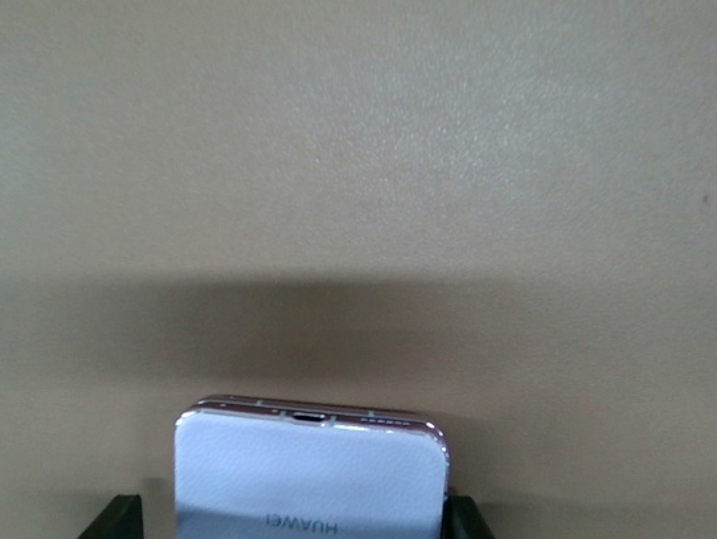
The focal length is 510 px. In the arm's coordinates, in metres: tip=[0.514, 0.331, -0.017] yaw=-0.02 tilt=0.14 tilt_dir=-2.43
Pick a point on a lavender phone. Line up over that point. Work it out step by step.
Lavender phone: pixel (311, 522)
Going straight down, the gripper lands at: (294, 508)
Gap right in the image ≈ 0.009 m
Gap up in the image ≈ 0.011 m (measured parallel to the ground, though from here the point appears below the landing spot)
Image right, in the arm's axes = (cos(yaw), sin(yaw)) = (cos(-0.02), sin(-0.02)) = (1.000, -0.020)
Image up, in the arm's axes = (-sin(yaw), cos(yaw)) = (0.020, 1.000)
Move = gap right × image right + gap up × image up = 0.009 × (1.000, -0.020) + 0.011 × (0.020, 1.000) = (0.009, 0.011) m
Target = tip + move = (0.514, 0.331) + (0.009, 0.011) = (0.523, 0.342) m
Distance to move = √(0.009² + 0.011²) = 0.014 m
Already lined up (within 0.02 m)? 0.014 < 0.02, so yes
